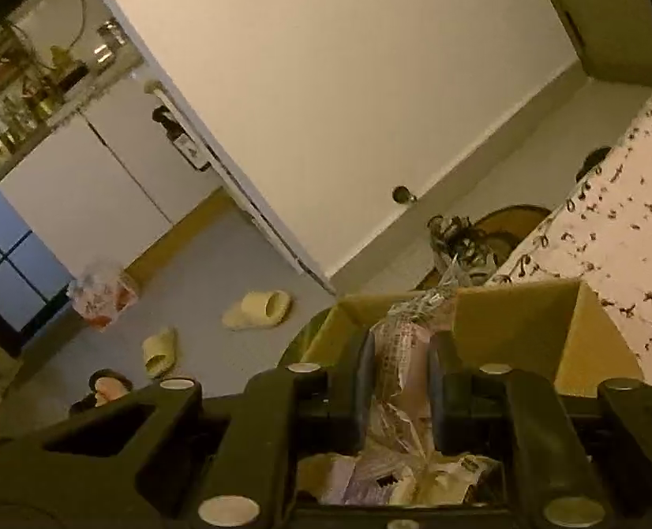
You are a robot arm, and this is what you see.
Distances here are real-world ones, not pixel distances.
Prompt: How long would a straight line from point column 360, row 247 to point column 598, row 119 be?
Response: approx. 0.67 meters

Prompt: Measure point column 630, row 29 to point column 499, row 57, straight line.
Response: approx. 0.34 meters

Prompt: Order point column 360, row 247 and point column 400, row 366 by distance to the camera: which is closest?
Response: point column 400, row 366

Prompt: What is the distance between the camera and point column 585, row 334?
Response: approx. 0.22 meters

